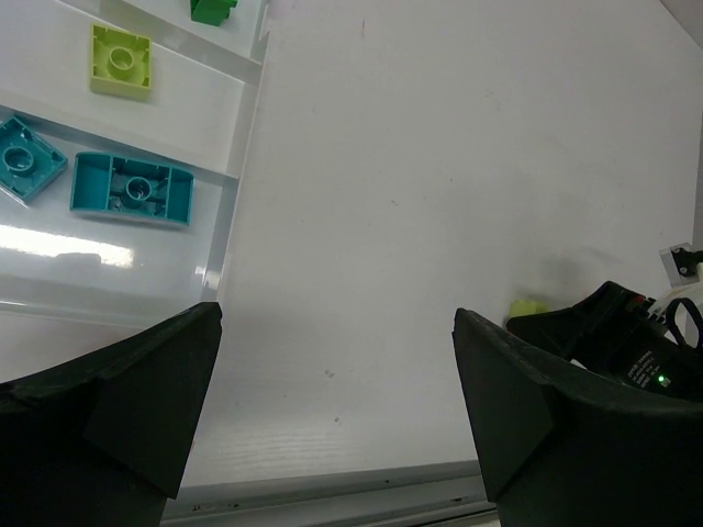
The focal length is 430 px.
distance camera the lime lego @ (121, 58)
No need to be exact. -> roughly 25 cm
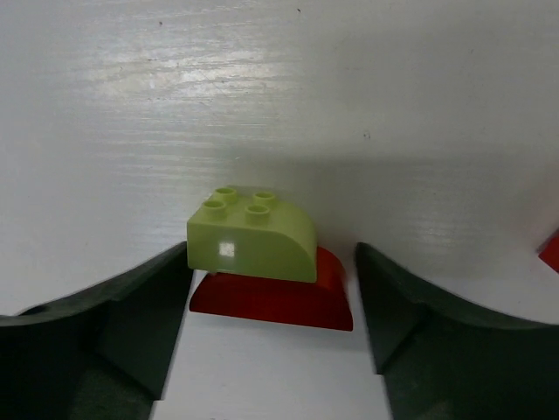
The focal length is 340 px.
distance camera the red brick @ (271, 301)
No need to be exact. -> roughly 13 cm
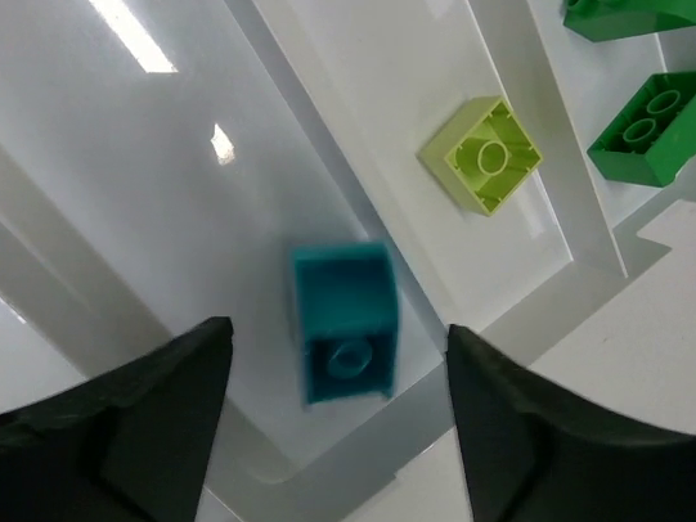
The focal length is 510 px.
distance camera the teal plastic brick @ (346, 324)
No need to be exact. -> roughly 16 cm
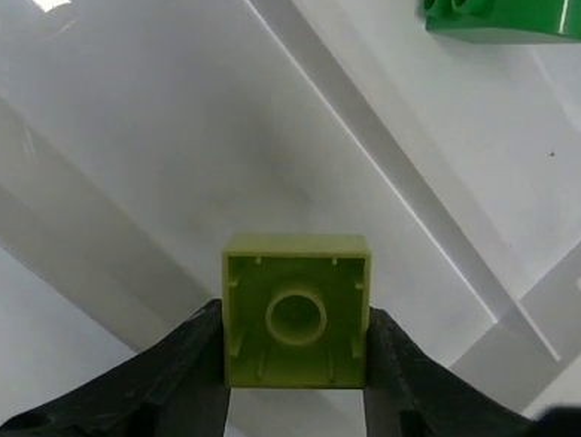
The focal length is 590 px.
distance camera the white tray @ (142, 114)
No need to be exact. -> roughly 15 cm
